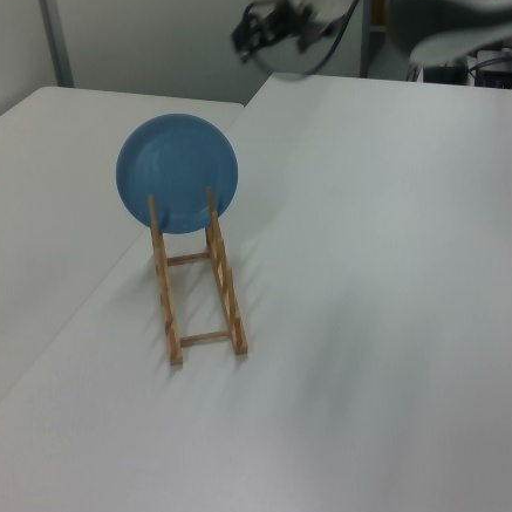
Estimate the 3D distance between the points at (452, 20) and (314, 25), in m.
0.194
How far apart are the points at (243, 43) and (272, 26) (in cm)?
4.5
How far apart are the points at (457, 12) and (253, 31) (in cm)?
27.1
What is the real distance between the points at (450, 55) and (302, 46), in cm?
30.1
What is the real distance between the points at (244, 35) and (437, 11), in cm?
27.6
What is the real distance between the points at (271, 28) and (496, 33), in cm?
28.8
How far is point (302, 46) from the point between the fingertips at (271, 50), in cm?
4.6
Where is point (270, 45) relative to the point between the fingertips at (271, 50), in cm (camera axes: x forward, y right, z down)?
-7.4, -0.6, 1.4
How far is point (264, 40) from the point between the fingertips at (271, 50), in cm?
7.7
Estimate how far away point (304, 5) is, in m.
0.841
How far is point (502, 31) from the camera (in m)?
0.760
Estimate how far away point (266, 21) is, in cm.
92.0
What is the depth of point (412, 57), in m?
0.785
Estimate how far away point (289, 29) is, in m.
0.903
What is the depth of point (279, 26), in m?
0.918
